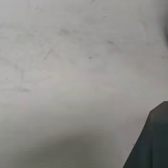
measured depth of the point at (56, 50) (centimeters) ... 16.8
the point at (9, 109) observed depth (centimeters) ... 14.3
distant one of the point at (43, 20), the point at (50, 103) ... point at (43, 20)
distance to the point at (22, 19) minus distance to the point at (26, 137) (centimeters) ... 5.2
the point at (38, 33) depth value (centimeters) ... 17.7
